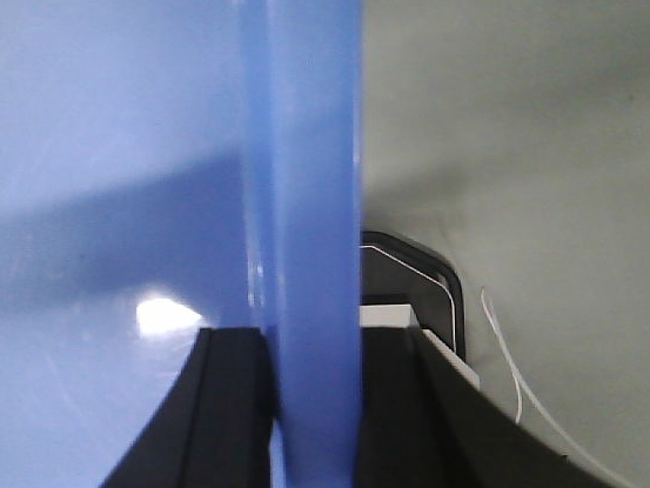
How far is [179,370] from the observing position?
0.15 meters

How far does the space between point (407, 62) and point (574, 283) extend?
440mm

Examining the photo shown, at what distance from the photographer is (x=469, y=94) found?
92.2cm

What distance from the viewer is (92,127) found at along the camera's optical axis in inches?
5.17

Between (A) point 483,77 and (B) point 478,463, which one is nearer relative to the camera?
(B) point 478,463

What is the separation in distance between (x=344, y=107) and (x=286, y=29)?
0.02 m

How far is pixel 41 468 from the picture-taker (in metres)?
0.16

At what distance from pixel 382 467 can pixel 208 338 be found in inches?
1.58

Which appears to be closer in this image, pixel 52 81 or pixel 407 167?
pixel 52 81

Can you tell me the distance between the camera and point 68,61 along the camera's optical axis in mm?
129

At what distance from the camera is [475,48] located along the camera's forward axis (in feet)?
3.08

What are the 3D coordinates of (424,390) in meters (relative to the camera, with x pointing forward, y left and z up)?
(0.097, -0.016, -0.024)

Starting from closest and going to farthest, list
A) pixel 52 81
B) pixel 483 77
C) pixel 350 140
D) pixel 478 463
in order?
pixel 478 463, pixel 350 140, pixel 52 81, pixel 483 77

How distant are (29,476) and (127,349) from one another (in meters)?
0.05

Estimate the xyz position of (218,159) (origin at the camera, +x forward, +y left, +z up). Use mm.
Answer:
(139, 26, 21)

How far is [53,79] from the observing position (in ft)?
0.42

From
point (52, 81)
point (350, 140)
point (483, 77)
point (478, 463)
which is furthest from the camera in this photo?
point (483, 77)

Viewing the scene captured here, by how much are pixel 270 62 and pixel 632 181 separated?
1.10m

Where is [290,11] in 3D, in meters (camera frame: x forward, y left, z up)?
(0.092, 0.005, 0.038)

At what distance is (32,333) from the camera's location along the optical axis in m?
0.14

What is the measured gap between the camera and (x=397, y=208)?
1032mm

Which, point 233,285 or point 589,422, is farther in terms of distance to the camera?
point 589,422

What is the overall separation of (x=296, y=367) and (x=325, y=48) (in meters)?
0.06
